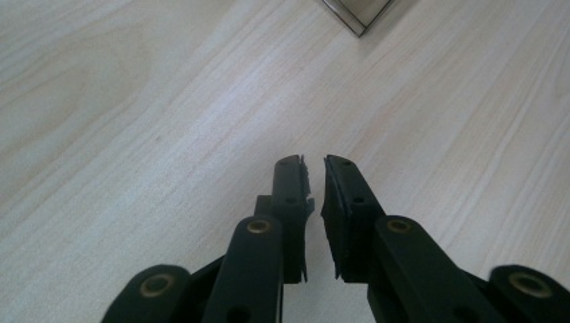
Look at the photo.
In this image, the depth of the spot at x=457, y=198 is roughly 14.4 cm.
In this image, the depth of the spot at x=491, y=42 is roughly 17.0 cm.
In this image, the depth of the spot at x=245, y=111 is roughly 13.0 cm.
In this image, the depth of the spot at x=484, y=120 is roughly 15.7 cm.
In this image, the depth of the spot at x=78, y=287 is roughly 10.4 cm.
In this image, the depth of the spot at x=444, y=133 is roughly 15.0 cm.
